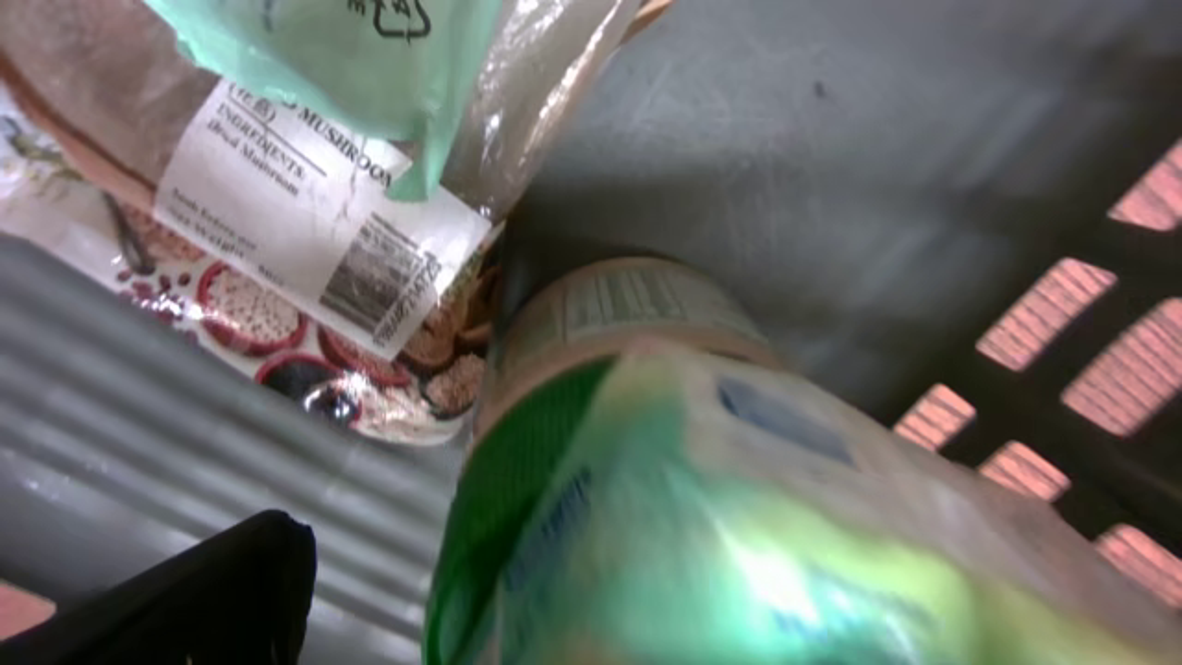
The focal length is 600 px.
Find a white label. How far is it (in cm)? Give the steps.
Location: (277, 181)
Endpoints: (187, 127), (444, 288)
Span in the image = sqrt((444 - 187)**2 + (288 - 127)**2) = 303 px
Actual span ~ 4.9 cm
Distance from the camera = focal length * actual span / span in the image = 600 * 4.9 / 303 = 9.7 cm
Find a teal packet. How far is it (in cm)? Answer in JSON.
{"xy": [375, 61], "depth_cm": 7.8}
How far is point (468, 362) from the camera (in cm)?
13.0
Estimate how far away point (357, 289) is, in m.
0.109
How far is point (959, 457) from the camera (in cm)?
12.6
